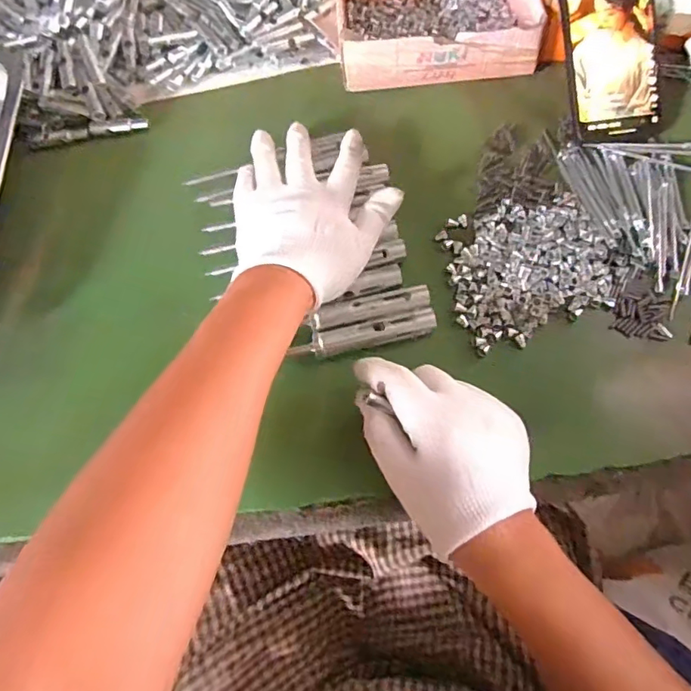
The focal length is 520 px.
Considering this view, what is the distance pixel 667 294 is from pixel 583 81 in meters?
0.19

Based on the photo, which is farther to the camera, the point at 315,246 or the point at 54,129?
the point at 54,129

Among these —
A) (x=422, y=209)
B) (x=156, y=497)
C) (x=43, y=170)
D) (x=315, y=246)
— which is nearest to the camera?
(x=156, y=497)

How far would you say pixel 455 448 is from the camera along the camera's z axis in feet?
0.92

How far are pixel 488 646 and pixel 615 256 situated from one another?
318mm

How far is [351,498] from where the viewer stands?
0.35 metres

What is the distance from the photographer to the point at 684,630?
0.46 meters

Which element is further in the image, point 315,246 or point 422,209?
point 422,209

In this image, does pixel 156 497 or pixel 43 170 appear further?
pixel 43 170

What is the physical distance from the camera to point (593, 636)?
287 mm

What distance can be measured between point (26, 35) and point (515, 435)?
54.4cm

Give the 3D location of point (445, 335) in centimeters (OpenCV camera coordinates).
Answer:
(7.3, -0.9, 37.1)

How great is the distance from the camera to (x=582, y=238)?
0.38 metres

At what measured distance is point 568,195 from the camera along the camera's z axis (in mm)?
394

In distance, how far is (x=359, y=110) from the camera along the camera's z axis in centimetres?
44.6

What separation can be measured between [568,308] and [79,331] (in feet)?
1.22

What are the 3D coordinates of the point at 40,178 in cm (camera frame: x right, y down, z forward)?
(-26.1, -14.7, 45.8)

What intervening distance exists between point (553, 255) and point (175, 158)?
0.33m

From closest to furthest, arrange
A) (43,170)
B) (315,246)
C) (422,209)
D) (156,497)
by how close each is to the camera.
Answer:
(156,497) → (315,246) → (422,209) → (43,170)

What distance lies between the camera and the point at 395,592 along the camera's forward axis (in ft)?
1.61

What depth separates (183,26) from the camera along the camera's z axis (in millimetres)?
490

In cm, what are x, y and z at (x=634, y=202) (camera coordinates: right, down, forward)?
(23.0, -11.4, 38.5)

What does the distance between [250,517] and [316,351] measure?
11.3cm
